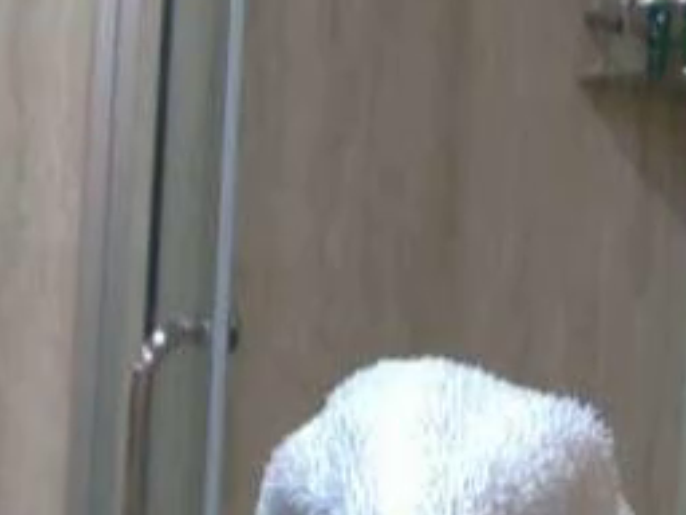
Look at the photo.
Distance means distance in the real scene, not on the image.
The straight-line distance between the spot at pixel x=403, y=116 and the spot at pixel x=486, y=154 is 12.2 centimetres.
The estimated depth of the spot at pixel x=486, y=154 from the camera is 114.5 centimetres.
From where the picture was taken, the spot at pixel x=510, y=301 is about 115.6 centimetres away.
The vector from the spot at pixel x=510, y=301 to the spot at pixel x=459, y=73 has a length of 23.5 centimetres.
The estimated distance from the spot at pixel x=314, y=159 to the spot at pixel x=472, y=197 is 21.8 centimetres.
In camera coordinates, the spot at pixel x=432, y=71 has a depth of 112.1 centimetres.
